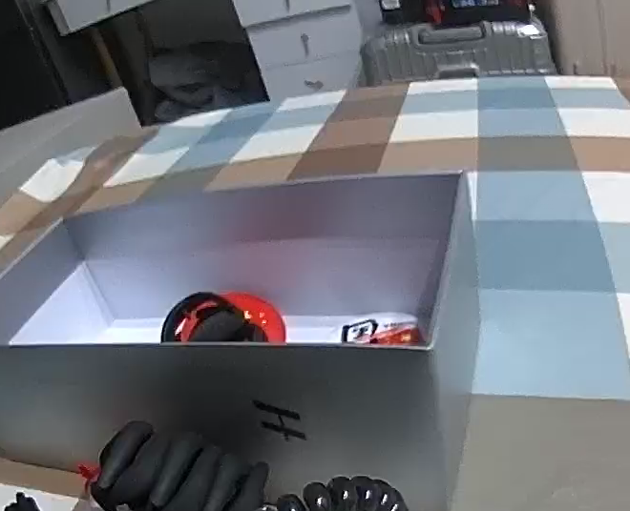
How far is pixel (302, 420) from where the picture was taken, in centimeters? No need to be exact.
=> 14 cm
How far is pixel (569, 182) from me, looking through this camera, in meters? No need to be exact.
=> 0.32 m
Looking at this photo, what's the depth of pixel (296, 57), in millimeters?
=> 1719 mm
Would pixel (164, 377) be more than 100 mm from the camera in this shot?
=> yes
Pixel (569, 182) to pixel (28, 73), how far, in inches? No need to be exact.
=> 80 in
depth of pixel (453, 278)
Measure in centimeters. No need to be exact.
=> 15 cm
